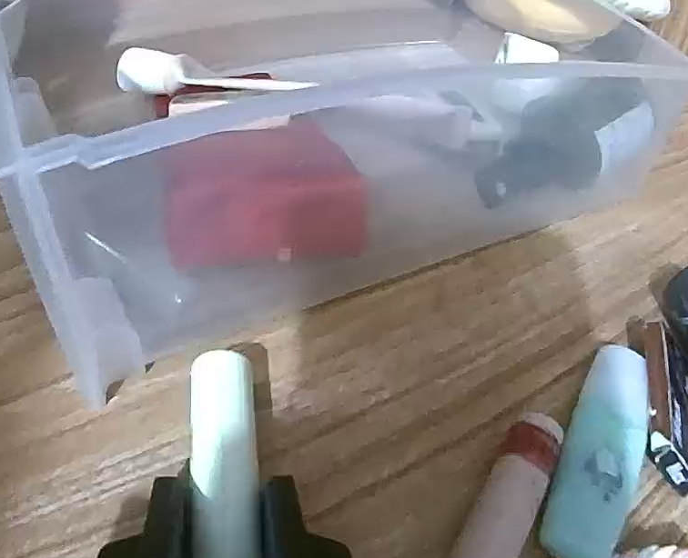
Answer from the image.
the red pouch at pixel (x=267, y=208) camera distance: 0.121 m.
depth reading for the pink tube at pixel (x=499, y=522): 0.117 m.
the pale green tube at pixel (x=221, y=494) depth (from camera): 0.109 m.
